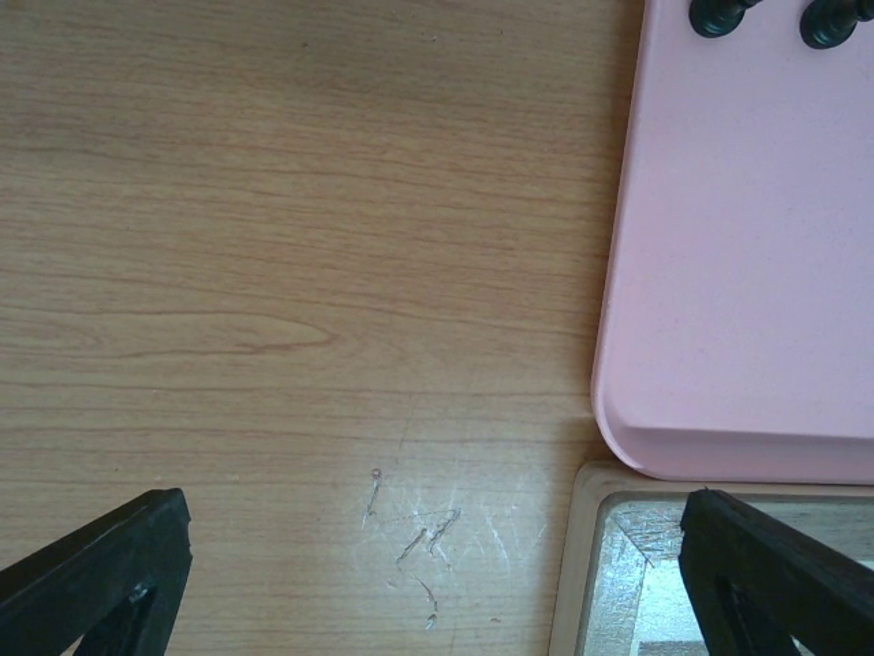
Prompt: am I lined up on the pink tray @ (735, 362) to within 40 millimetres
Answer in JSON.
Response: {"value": false}

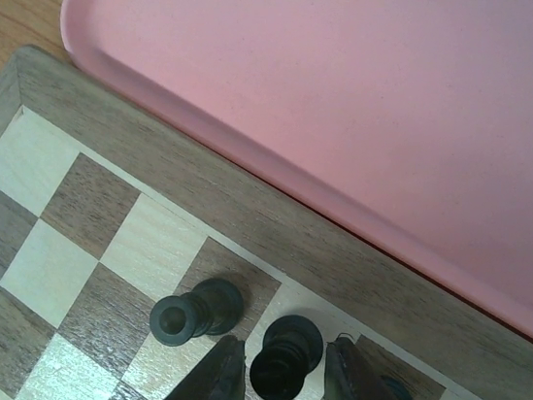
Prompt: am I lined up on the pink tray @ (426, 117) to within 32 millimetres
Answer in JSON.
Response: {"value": false}

